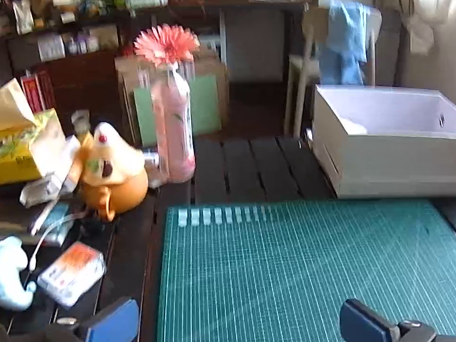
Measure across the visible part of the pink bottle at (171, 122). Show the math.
Actual size: about 5.8 cm
Endpoints: (155, 124), (190, 121)
Apparent size = sqrt((190 - 155)^2 + (124 - 121)^2) = 35 px
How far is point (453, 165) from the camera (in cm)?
51.4
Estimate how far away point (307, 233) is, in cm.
50.4
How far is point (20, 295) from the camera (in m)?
0.376
